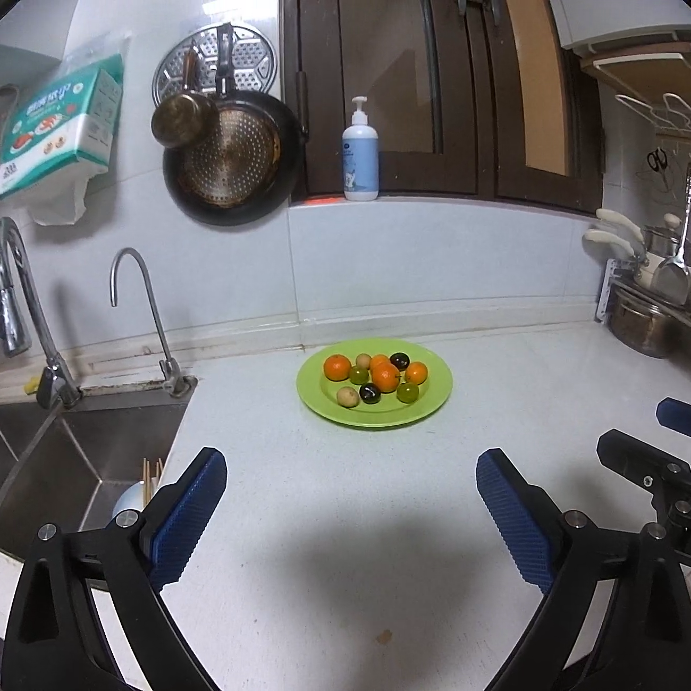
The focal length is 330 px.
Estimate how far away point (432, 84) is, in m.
0.45
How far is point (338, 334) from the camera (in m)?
0.59
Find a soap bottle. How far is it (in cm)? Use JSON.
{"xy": [361, 154], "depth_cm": 45.3}
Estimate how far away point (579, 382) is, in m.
0.45
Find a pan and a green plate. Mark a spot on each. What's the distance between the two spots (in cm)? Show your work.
Pan: at (230, 160), depth ~ 38.8 cm
Green plate: at (430, 410), depth ~ 39.0 cm
Offset across the image ~ 44.4 cm
Depth offset = 39.0 - 38.8 = 0.2 cm
Distance = sqrt(offset across the image**2 + depth offset**2) = sqrt(44.4**2 + 0.2**2) = 44.4 cm
